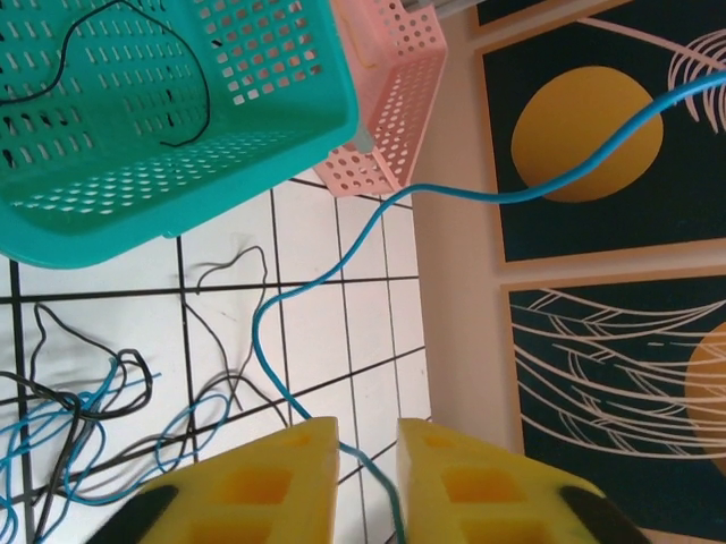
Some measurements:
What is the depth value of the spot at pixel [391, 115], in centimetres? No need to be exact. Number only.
54

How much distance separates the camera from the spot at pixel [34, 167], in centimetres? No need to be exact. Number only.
24

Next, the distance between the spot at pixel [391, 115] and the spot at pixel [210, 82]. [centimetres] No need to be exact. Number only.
26

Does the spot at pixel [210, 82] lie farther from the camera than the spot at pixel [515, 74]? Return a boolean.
False

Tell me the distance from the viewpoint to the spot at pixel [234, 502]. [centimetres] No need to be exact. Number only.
7

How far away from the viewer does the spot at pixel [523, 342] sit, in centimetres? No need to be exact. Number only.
63

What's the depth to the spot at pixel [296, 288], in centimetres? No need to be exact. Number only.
42

